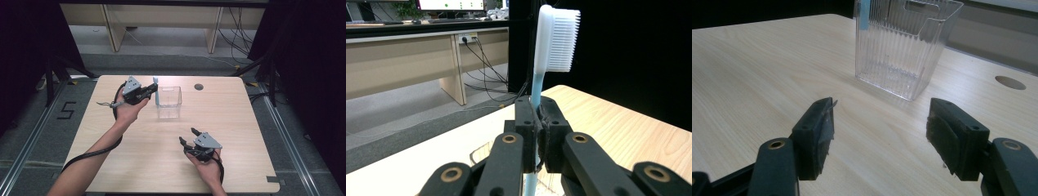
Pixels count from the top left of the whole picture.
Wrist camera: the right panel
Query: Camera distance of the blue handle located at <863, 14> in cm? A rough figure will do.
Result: 21
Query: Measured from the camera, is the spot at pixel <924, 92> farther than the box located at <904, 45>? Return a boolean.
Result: True
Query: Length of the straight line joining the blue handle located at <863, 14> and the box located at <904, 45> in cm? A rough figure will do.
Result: 6
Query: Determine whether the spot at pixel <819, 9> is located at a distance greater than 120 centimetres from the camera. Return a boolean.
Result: False
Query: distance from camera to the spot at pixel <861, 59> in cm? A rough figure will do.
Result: 25
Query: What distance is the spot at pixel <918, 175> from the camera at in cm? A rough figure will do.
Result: 15
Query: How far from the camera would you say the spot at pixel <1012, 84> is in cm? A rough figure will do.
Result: 31
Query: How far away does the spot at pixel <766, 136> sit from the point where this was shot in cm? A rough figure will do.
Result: 17
